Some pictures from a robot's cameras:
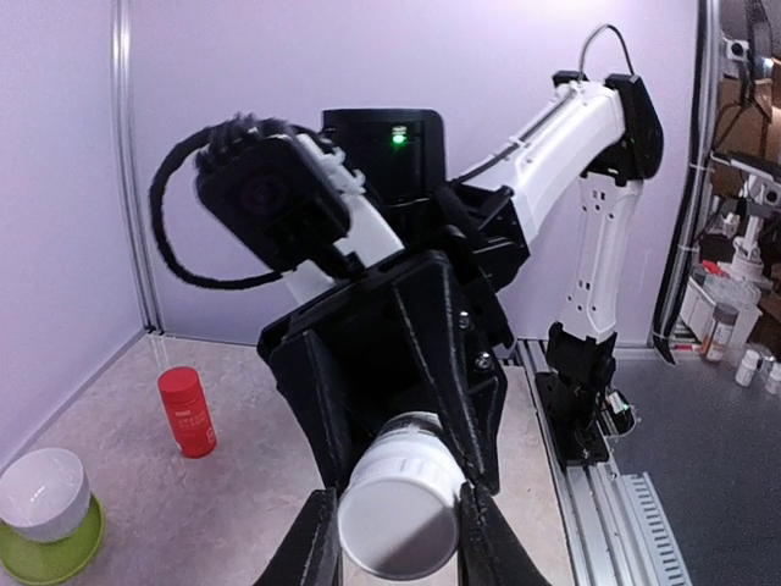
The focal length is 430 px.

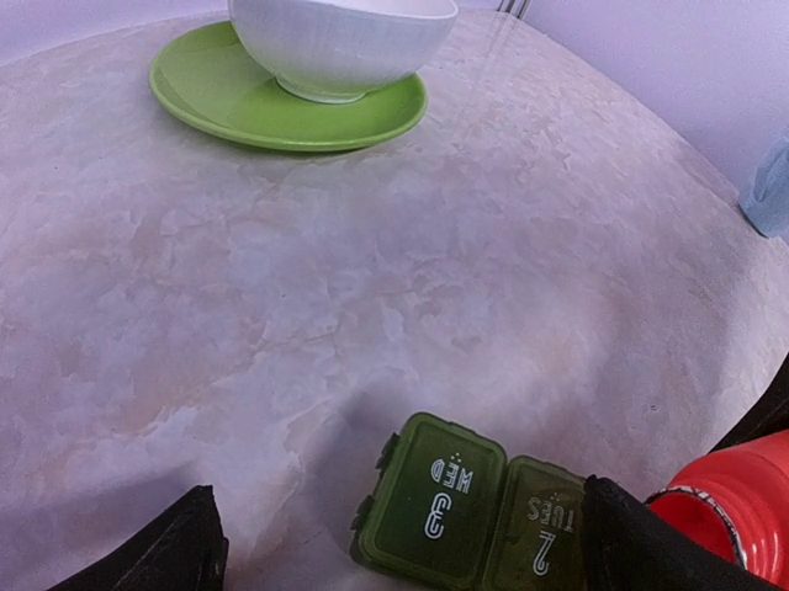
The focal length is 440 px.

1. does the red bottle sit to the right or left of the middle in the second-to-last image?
left
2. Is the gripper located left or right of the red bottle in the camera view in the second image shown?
left
